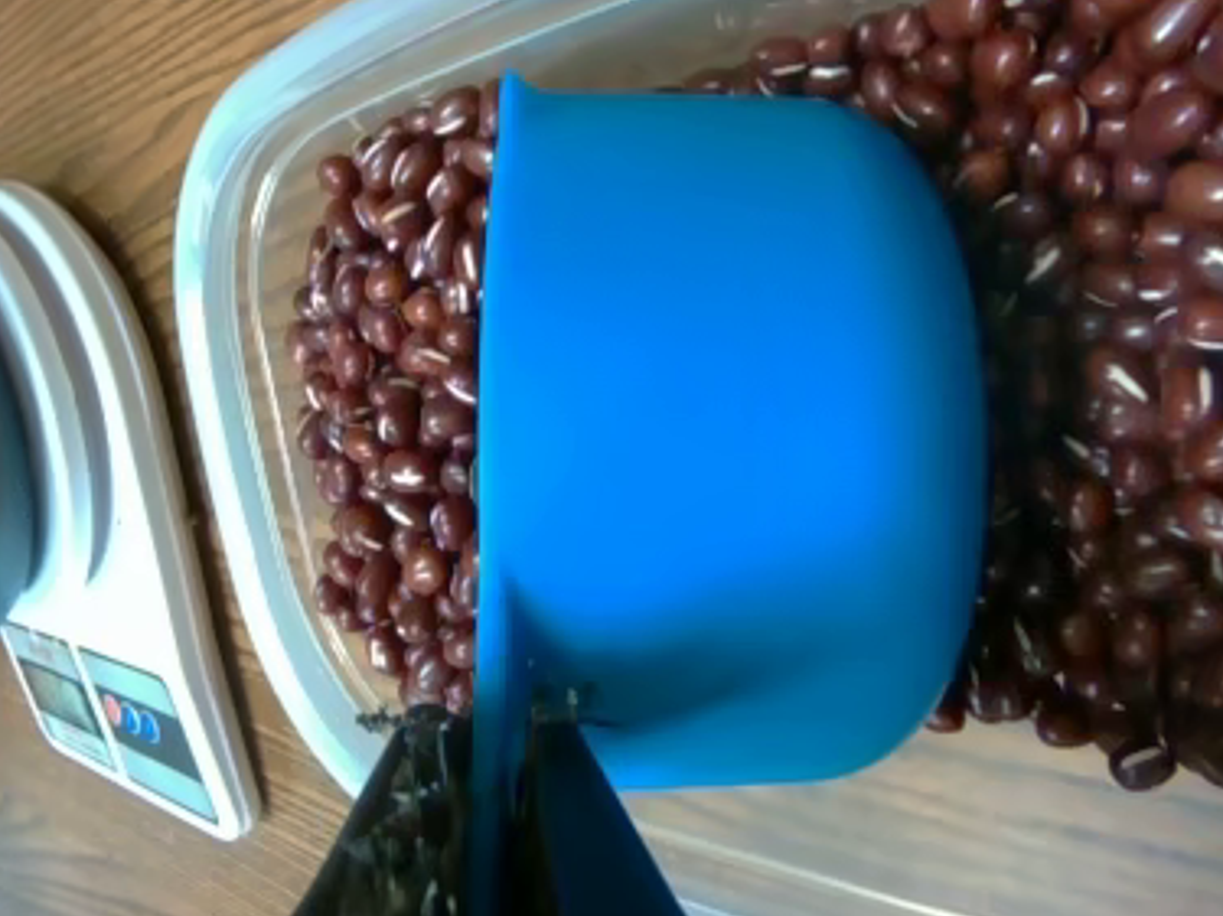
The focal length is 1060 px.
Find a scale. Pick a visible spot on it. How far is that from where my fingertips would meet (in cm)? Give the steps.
Where the fingertips would meet: pixel (514, 765), depth ≈ 9.5 cm
Scale: pixel (109, 627), depth ≈ 34.6 cm
Ahead = object depth − fingertip depth = 34.6 − 9.5 = 25.1 cm
Right of the fingertips ≈ -13.3 cm
Down from the fingertips ≈ 4.7 cm
Straight-line distance = √(ahead² + right² + down²) = √(25.1² + (-13.3)² + 4.7²) = 28.8 cm
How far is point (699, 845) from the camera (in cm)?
21.5
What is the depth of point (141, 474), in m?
0.31
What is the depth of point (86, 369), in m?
0.31
